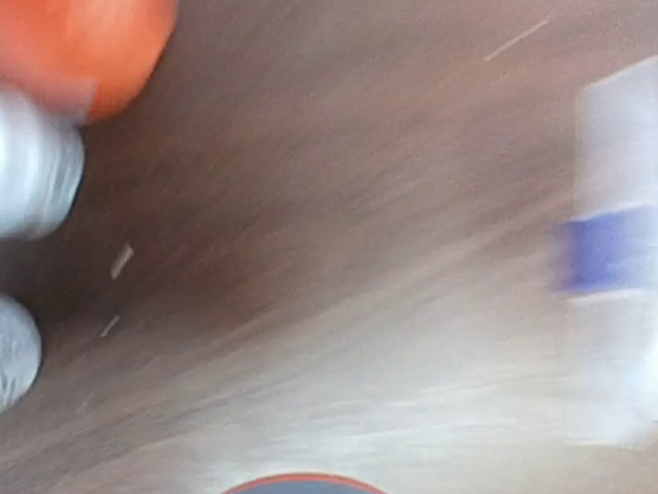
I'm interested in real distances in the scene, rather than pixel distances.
Straight-line distance, the spot at pixel (x=386, y=396) to the spot at pixel (x=346, y=124)?
98 millimeters.
Straight-line distance, the spot at pixel (x=308, y=322) to the spot at pixel (x=436, y=139)?
81 millimeters.
Straight-line distance, the spot at pixel (x=414, y=340) to the spot at pixel (x=69, y=153)?
135 millimeters.
